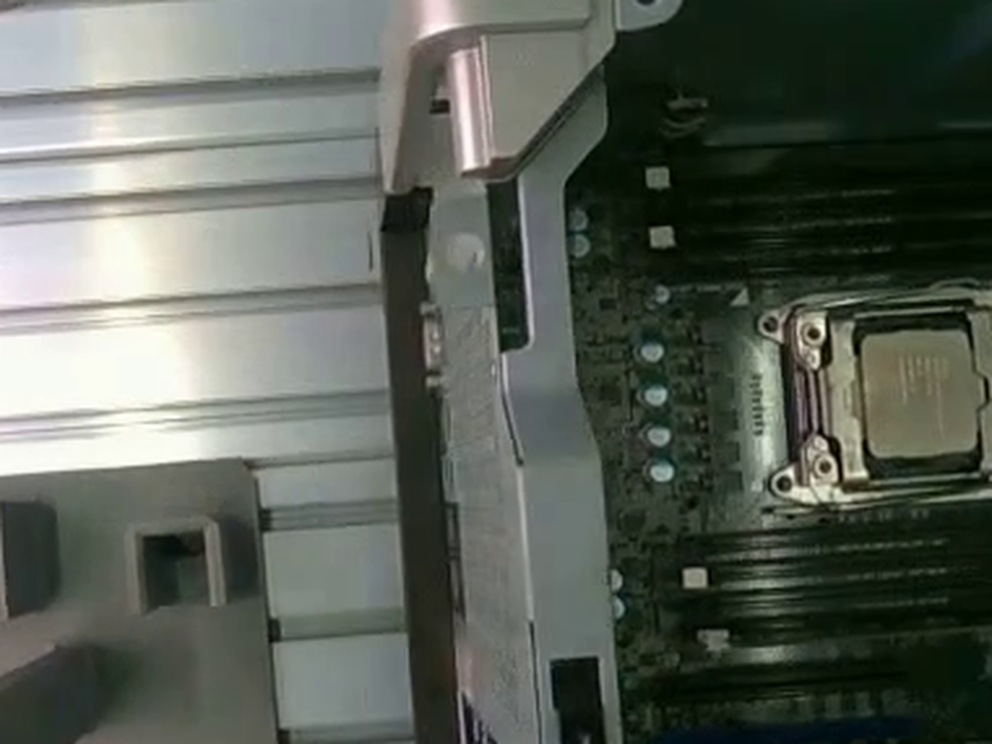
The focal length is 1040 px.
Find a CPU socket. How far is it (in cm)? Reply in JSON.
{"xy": [907, 394], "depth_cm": 35.3}
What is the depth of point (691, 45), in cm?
26.9
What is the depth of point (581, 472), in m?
0.206
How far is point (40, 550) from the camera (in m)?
0.358
